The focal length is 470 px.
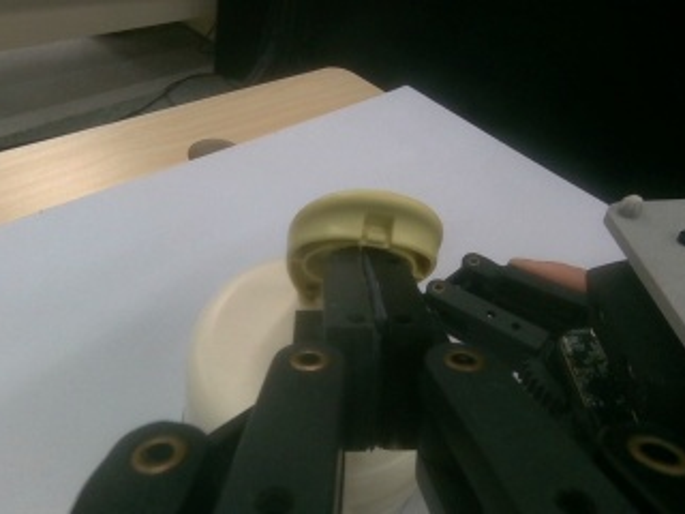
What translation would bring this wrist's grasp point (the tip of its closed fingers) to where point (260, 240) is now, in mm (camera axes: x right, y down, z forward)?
(-58, -18, 192)

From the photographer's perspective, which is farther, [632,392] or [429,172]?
[429,172]

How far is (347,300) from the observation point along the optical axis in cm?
8.4

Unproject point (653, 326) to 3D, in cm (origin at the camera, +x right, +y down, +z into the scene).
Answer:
(7.9, 1.8, 12.2)

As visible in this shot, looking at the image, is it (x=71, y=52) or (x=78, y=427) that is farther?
(x=71, y=52)

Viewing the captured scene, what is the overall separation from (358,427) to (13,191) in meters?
0.339

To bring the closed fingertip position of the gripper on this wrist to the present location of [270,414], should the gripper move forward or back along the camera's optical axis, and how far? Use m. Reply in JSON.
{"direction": "back", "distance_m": 0.054}

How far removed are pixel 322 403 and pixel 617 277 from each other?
11.1cm

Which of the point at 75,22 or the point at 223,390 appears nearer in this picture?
the point at 223,390

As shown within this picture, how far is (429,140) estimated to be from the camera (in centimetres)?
44.8

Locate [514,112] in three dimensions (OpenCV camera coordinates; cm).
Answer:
(20.3, -17.1, 56.1)

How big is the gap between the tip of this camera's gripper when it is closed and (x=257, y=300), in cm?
2.4

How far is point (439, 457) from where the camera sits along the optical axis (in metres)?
0.071

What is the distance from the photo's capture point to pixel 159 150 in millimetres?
377

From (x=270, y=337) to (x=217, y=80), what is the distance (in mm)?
1874

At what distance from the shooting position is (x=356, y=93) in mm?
522

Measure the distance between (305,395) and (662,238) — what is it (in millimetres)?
105

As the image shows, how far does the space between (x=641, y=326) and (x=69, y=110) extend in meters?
1.707

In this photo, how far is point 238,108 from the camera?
1.465 ft

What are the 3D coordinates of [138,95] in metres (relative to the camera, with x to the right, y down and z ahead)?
(-0.717, -0.567, 1.583)

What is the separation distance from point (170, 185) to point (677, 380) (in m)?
0.301

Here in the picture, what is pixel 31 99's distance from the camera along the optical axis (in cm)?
144.0

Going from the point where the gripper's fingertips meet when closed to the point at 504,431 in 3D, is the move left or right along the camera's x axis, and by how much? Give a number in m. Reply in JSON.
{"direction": "right", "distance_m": 0.017}

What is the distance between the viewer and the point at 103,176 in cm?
34.2

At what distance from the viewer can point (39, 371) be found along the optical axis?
0.213 metres

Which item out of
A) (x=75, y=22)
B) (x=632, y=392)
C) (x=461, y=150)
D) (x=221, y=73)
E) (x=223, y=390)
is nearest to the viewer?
(x=223, y=390)

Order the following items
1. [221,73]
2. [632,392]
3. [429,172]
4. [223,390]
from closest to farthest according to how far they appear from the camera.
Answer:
[223,390] → [632,392] → [429,172] → [221,73]
